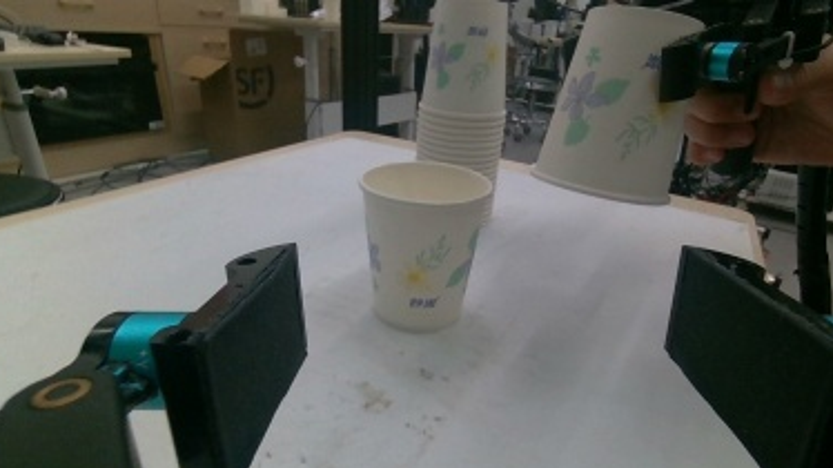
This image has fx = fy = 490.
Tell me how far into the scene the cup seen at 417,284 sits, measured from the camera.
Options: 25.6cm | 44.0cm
25.6cm
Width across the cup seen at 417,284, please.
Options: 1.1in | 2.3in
2.3in
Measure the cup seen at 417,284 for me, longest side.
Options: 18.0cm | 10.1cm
10.1cm
